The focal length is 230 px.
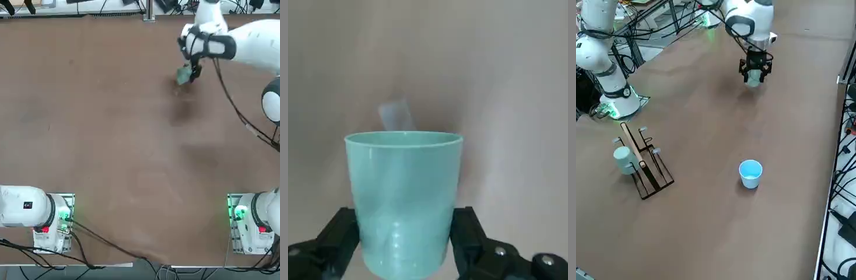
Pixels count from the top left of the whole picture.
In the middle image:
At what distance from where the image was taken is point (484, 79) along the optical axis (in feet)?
0.74

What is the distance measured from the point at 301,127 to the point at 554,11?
0.921 ft

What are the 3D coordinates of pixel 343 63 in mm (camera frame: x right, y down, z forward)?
(-88, -80, 233)

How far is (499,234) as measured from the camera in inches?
8.98

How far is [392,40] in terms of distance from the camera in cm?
22.9

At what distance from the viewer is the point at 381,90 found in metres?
0.23

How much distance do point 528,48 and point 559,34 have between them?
0.03m

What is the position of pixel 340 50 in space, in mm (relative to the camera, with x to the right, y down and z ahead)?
(-91, -94, 233)

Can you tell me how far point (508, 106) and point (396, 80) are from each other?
115mm

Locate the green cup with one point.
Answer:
(403, 198)

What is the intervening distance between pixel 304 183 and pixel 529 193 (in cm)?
23.5

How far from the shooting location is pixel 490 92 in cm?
22.4

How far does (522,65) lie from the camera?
0.727 feet

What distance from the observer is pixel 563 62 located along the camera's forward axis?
0.22 meters

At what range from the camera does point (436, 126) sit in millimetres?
229
